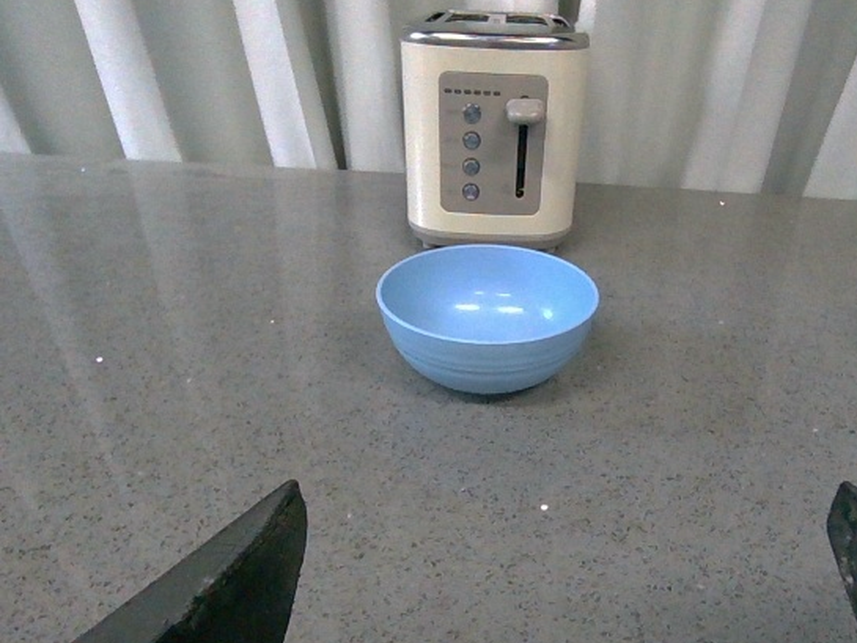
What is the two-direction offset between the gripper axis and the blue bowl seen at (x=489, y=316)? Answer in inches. 0.7 in to the left and 4.8 in down.
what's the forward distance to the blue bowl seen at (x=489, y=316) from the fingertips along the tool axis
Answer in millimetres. 332 mm.
